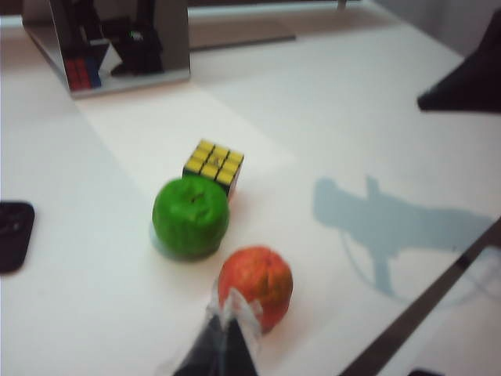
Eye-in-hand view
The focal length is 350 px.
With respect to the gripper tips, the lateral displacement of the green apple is six centimetres to the left.
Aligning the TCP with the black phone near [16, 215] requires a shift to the left.
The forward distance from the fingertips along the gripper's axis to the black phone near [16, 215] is twenty-three centimetres.
